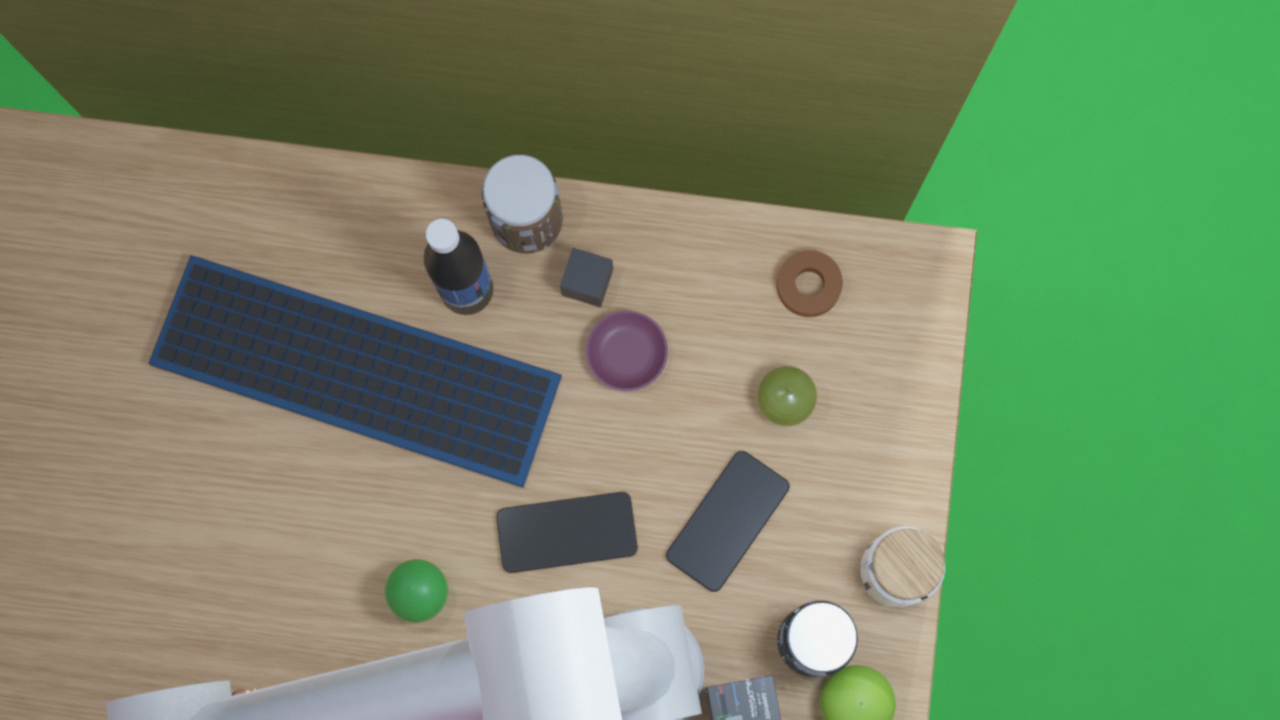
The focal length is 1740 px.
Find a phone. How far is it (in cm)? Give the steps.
Position in the image: (727, 521)
Opposite edges: (689, 576), (766, 465)
Span in the image = sqrt((766 - 689)**2 + (576 - 465)**2) = 135 px
True span ~ 14.6 cm
Distance = focal length * true span / span in the image = 1740 * 14.6 / 135 = 188.2 cm
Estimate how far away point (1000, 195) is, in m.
2.927
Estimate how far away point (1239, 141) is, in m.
2.942
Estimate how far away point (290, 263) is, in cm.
193.5
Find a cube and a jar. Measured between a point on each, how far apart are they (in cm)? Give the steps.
Cube: pixel (586, 277), depth ~ 188.2 cm
Jar: pixel (522, 204), depth ~ 182.0 cm
Gap across the image ~ 9.8 cm
Depth gap = 188.2 - 182.0 = 6.2 cm
Total distance = sqrt(gap across the image**2 + depth gap**2) = sqrt(9.8**2 + 6.2**2) = 11.6 cm
